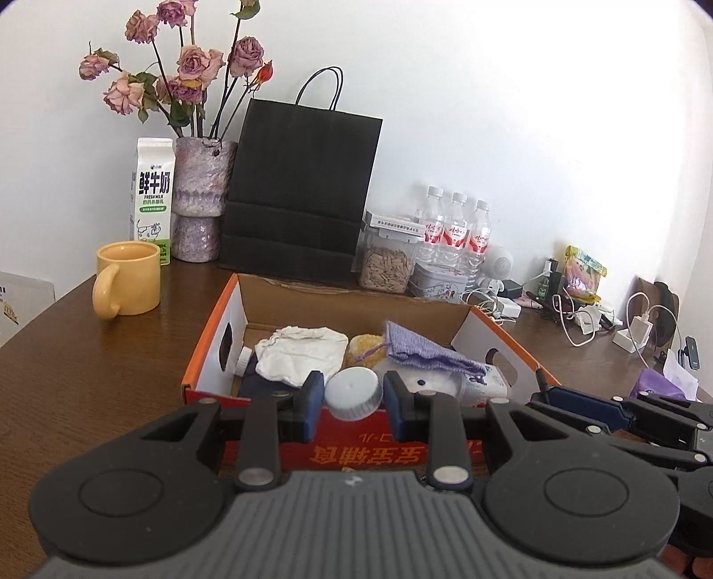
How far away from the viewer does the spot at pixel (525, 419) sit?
8.4 centimeters
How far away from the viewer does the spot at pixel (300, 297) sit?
40.1 centimeters
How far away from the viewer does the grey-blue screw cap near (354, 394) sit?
13.2 centimeters
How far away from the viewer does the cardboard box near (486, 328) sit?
40.8 centimeters
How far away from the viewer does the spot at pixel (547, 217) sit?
76.1 centimeters
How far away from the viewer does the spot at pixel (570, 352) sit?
55.2 centimeters
